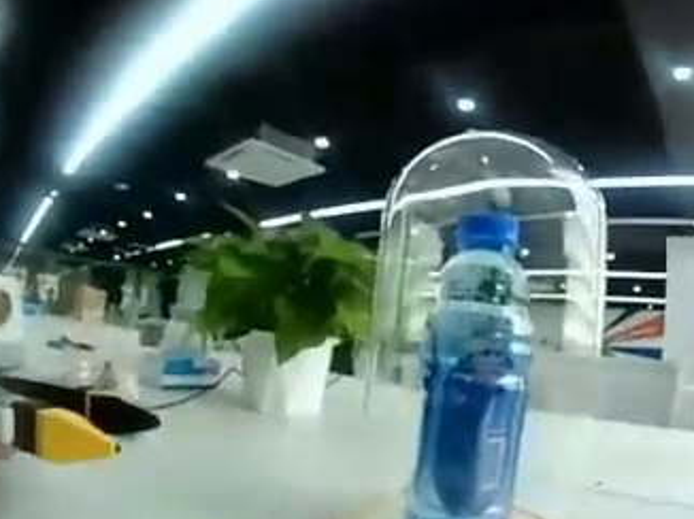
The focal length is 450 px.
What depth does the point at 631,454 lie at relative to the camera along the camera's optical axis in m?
0.55

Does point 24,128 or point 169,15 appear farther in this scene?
point 24,128

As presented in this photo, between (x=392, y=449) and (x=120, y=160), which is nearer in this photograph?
(x=392, y=449)

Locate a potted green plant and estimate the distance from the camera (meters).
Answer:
[286, 296], 0.641 meters

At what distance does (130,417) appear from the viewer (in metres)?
0.26

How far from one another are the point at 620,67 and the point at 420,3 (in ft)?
4.53

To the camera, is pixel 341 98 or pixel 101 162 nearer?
pixel 341 98

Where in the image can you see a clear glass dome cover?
(494, 222)

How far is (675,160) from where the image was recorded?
3105 mm

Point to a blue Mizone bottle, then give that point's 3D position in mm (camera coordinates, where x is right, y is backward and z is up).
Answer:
(471,392), at (71, -241, -75)

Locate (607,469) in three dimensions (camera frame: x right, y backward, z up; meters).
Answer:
(0.336, -0.463, -0.262)

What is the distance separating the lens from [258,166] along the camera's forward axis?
4.58 m

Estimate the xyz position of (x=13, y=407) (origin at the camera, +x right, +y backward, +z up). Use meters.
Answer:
(-0.175, -0.177, -0.068)

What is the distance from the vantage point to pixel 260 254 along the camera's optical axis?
62.2 centimetres

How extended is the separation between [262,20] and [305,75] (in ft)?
2.10

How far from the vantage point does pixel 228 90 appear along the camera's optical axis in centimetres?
351.3

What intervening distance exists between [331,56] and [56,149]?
333.0 cm

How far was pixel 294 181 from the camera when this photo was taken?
5.04m

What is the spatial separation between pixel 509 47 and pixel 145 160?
3942 millimetres

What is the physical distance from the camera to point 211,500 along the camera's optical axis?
0.969 feet
